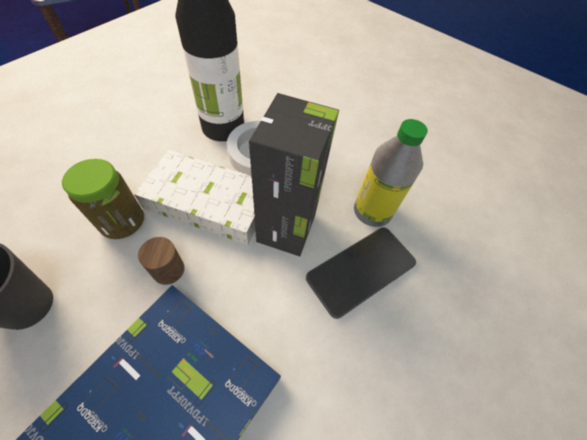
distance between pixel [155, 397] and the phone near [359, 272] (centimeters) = 27.6
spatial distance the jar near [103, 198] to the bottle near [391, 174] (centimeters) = 33.8
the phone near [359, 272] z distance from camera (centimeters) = 42.9
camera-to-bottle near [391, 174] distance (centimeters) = 38.1
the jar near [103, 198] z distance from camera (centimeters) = 36.9
